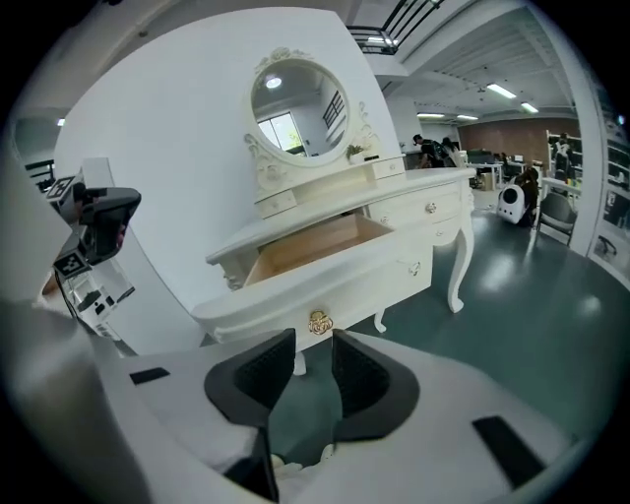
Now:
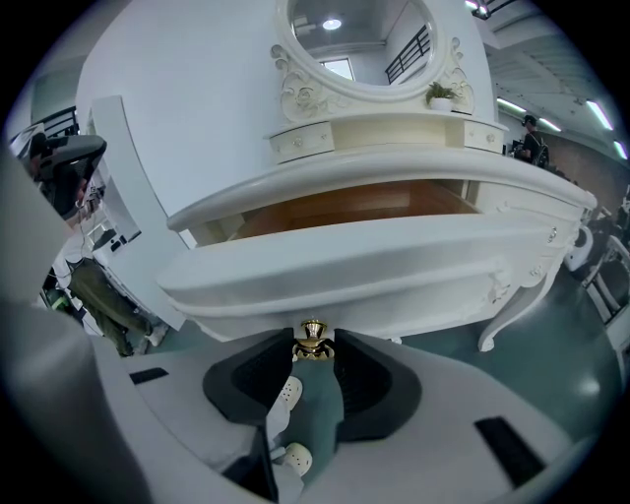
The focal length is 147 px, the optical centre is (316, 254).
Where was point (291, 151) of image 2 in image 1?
[271, 210]
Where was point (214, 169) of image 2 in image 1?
[205, 228]
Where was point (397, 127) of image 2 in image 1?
[332, 181]
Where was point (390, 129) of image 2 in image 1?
[328, 183]
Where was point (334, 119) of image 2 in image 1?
[293, 187]
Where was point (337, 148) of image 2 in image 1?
[298, 203]
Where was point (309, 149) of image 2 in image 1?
[282, 207]
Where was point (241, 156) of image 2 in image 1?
[229, 216]
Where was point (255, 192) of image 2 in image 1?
[273, 232]
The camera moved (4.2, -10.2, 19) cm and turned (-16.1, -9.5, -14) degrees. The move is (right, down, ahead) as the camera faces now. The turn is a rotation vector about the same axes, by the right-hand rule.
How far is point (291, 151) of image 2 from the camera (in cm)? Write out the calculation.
In image 1: (271, 210)
Lens distortion: too large to triangulate
Depth by eye ≈ 35.4 cm
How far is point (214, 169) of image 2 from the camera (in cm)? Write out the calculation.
In image 1: (205, 228)
Lens distortion: too large to triangulate
Depth by eye ≈ 58.2 cm
